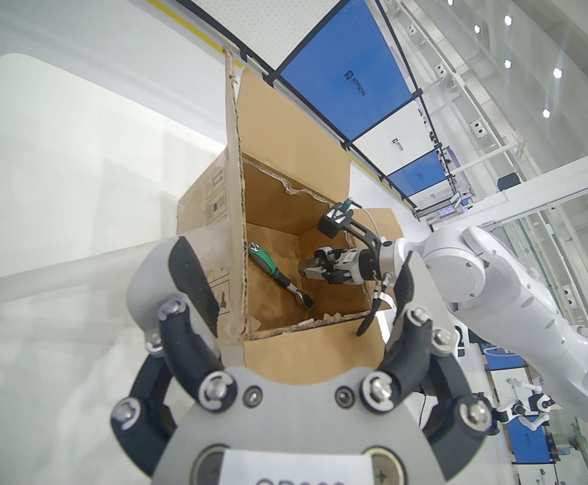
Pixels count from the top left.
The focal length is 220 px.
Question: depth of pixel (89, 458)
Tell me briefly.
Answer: Pixel (89, 458) is at a depth of 19.3 centimeters.

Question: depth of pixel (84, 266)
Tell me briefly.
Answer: Pixel (84, 266) is at a depth of 25.1 centimeters.

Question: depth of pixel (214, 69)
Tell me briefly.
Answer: Pixel (214, 69) is at a depth of 162.0 centimeters.

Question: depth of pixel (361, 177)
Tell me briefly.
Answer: Pixel (361, 177) is at a depth of 343.1 centimeters.

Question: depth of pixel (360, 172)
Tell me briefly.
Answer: Pixel (360, 172) is at a depth of 349.5 centimeters.

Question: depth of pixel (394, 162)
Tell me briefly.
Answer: Pixel (394, 162) is at a depth of 379.1 centimeters.

